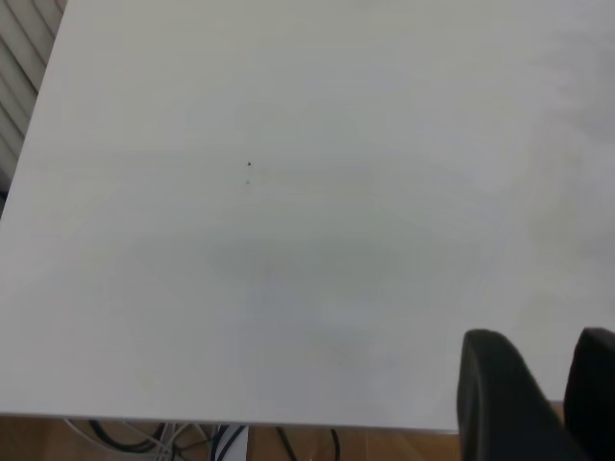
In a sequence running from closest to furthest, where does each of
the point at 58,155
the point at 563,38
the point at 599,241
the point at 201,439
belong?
1. the point at 599,241
2. the point at 58,155
3. the point at 563,38
4. the point at 201,439

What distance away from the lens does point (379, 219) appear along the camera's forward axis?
521 mm

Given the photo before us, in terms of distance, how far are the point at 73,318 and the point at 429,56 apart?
41.9 cm

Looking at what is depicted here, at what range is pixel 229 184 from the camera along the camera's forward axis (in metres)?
0.539

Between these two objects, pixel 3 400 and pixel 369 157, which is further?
pixel 369 157

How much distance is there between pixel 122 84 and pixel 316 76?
0.636ft

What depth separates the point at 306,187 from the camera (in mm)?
537

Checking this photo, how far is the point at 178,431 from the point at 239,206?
2.670 feet

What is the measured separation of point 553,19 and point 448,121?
177 millimetres

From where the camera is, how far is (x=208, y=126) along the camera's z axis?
56.9cm

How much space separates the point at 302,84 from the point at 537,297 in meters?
0.299

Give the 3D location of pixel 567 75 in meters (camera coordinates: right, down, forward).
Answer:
(0.251, -0.161, 0.589)

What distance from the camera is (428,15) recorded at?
627 millimetres

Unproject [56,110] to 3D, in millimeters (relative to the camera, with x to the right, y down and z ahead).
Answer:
(-251, -124, 579)

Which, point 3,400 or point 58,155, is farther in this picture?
point 58,155

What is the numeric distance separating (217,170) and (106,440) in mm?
968

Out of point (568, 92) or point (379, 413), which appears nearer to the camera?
point (379, 413)

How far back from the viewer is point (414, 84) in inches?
23.11

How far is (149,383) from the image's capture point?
1.513 ft

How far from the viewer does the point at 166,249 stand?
0.512m

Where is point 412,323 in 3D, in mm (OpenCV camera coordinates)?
(80, 70, 478)

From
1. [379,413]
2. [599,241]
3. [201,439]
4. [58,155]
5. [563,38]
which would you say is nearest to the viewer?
[379,413]

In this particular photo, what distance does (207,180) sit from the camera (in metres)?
0.542
